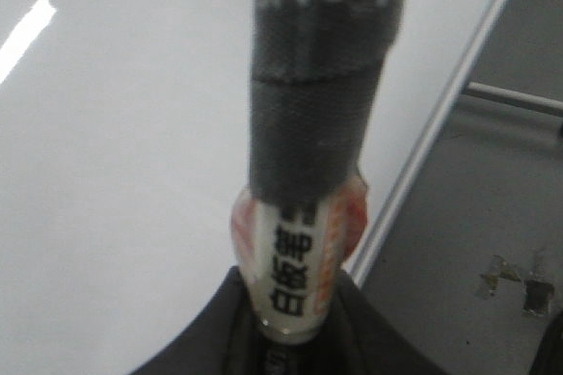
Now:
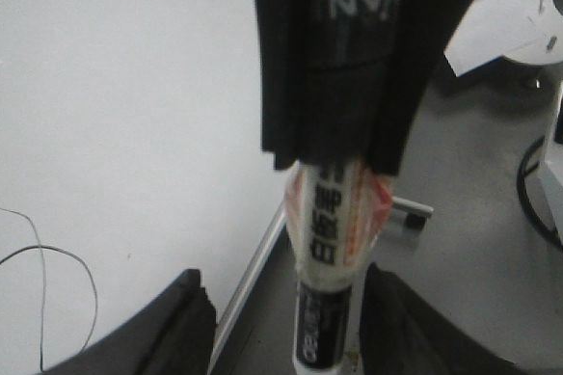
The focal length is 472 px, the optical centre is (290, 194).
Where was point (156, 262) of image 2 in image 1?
hidden
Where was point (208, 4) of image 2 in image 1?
out of view
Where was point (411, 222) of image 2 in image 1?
out of view
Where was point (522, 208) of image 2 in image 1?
out of view
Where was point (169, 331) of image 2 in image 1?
on the gripper
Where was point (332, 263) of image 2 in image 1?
moved
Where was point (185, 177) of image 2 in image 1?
hidden
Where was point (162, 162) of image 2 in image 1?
hidden
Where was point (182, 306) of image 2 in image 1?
on the gripper
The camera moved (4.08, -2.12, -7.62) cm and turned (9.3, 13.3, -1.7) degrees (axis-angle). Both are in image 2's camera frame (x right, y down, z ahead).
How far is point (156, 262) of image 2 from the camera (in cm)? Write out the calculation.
Match in image 1: hidden, so can't triangulate
Depth ≈ 42.1 cm
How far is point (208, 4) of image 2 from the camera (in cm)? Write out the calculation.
Match in image 1: out of view, so can't triangulate
Depth ≈ 46.1 cm
